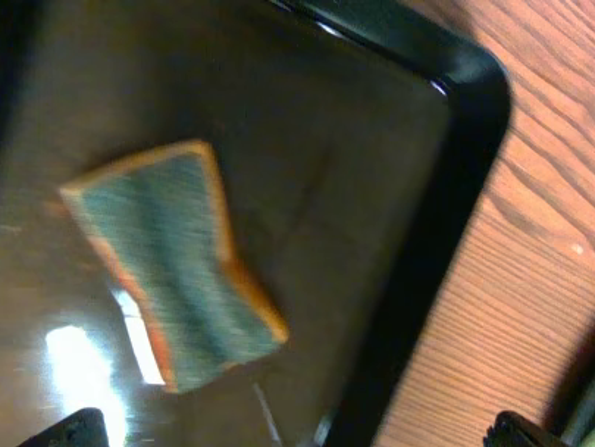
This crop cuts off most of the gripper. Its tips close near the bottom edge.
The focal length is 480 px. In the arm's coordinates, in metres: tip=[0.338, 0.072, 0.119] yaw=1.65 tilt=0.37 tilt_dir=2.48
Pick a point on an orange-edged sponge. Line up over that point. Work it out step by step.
Orange-edged sponge: at (178, 265)
Going straight down, the gripper lands at: (231, 300)
Error right in the picture ≈ -0.021 m
Error up in the picture ≈ 0.016 m
Picture right, in the arm's axes = (cos(yaw), sin(yaw)) = (cos(1.65), sin(1.65)) = (-0.079, 0.997)
Picture up, in the arm's axes = (-sin(yaw), cos(yaw)) = (-0.997, -0.079)
Move = error right × picture right + error up × picture up = -0.021 × (-0.079, 0.997) + 0.016 × (-0.997, -0.079) = (-0.014, -0.022) m
Target = tip + move = (0.338, 0.072) + (-0.014, -0.022) = (0.324, 0.050) m
Length of the move = √((-0.014)² + (-0.022)²) = 0.026 m
Lined up before moving (within 0.02 m)? 0.026 ≥ 0.02, so no
